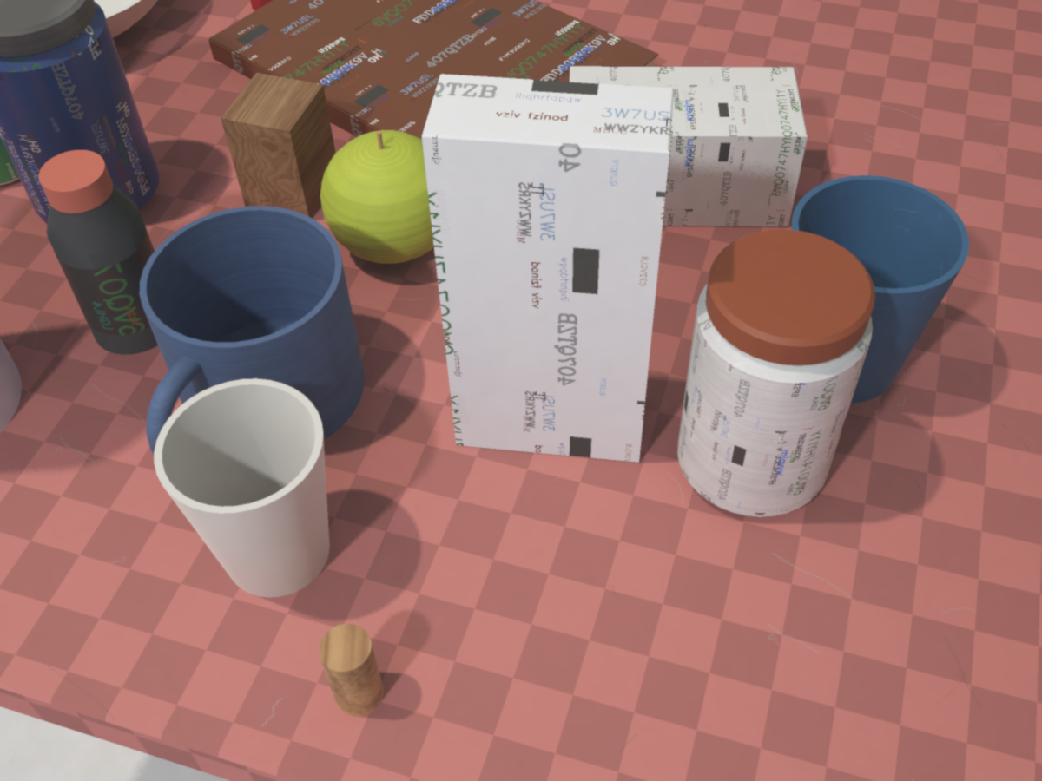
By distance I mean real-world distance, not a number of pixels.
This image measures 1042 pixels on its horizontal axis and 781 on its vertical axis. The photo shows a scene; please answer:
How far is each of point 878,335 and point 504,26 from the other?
366 millimetres

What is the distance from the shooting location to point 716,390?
0.464m

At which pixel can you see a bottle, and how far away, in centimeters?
[99, 248], 53.7 centimeters

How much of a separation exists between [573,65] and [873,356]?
0.302 metres

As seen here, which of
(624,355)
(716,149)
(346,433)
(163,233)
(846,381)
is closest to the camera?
(846,381)

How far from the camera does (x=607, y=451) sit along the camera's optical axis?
53.7 centimetres

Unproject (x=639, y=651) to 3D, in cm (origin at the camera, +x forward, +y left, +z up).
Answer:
(47.9, -5.0, -11.0)

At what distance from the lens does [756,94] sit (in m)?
0.617

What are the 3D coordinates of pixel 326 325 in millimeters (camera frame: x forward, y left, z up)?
(509, 87, 29)

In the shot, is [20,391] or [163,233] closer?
[20,391]

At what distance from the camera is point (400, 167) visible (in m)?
0.585

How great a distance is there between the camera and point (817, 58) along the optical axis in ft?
2.447

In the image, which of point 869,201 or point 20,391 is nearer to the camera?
point 869,201

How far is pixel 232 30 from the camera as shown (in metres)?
0.754

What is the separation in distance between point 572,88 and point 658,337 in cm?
19.8

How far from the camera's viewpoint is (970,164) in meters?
0.674

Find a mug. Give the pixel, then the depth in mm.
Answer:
(250, 298), 585 mm

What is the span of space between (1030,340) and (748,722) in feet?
0.874

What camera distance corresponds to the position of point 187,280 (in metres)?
0.551
